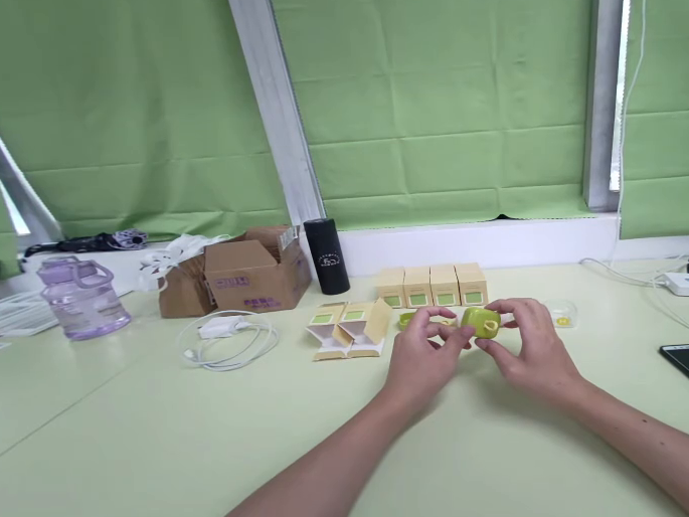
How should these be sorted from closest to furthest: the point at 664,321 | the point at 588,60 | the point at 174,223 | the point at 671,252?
the point at 664,321
the point at 588,60
the point at 671,252
the point at 174,223

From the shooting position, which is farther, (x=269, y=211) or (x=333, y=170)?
(x=269, y=211)

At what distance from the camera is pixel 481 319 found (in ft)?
1.237

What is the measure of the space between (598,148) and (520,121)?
20.9 centimetres

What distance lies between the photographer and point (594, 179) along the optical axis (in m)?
0.658

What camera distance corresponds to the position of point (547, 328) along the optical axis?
1.109ft

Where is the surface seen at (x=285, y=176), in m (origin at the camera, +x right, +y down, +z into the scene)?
(-0.145, -0.277, 0.842)

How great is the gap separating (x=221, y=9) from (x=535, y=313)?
102.6cm

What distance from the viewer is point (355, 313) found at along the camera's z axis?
0.599 m

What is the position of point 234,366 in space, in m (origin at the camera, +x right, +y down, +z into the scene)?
(-0.156, 0.212, 0.582)

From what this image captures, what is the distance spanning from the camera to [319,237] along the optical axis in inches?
28.37

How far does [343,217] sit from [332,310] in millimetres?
406

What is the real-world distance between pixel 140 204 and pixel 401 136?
797 mm

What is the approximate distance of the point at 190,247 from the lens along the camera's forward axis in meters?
0.822

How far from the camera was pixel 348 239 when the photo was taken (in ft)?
2.677

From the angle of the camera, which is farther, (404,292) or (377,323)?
(404,292)

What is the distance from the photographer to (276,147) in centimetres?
80.9

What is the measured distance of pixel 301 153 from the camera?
80.6 cm

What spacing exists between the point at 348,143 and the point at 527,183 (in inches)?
18.93

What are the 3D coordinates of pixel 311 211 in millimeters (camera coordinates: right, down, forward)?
(-84, -170, 896)

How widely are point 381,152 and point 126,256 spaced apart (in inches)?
29.35

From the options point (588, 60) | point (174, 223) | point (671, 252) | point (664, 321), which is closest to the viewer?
point (664, 321)
